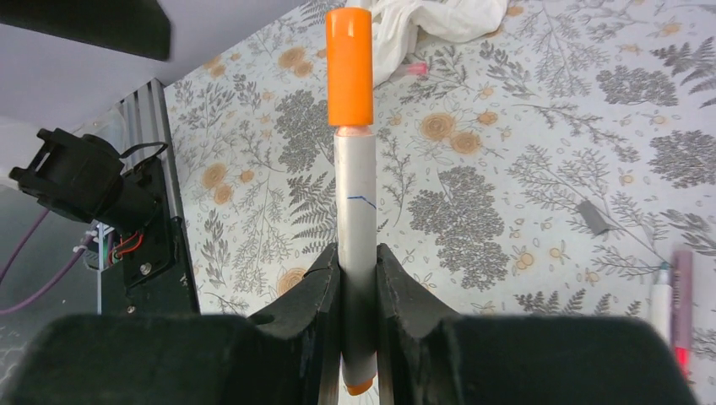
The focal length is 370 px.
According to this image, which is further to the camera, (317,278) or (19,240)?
(19,240)

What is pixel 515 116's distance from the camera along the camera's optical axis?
39.2 cm

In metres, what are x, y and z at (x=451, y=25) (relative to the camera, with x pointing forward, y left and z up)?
(0.436, -0.108, 0.217)

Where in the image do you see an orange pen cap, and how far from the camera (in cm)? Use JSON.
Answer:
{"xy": [348, 68], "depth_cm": 9.6}

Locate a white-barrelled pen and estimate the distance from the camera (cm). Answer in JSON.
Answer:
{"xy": [355, 203], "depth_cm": 10.6}

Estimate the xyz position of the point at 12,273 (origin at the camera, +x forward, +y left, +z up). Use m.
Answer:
(0.536, 0.517, -0.100)

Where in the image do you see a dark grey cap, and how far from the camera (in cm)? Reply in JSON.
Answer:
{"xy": [594, 216], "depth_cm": 31.7}

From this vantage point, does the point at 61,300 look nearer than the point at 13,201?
Yes

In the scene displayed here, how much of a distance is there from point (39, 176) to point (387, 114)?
1.228 feet

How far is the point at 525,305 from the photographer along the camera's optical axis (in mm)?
307

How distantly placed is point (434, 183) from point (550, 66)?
191 mm

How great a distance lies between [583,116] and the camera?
14.48 inches

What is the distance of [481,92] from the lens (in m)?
0.420

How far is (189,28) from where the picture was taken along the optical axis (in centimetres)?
62.1

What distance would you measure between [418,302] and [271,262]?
0.341m

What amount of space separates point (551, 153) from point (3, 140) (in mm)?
531

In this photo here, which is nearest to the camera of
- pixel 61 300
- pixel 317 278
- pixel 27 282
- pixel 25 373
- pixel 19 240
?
pixel 25 373

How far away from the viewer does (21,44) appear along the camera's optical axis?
546mm

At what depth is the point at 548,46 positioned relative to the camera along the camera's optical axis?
42.0cm

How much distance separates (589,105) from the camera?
371mm
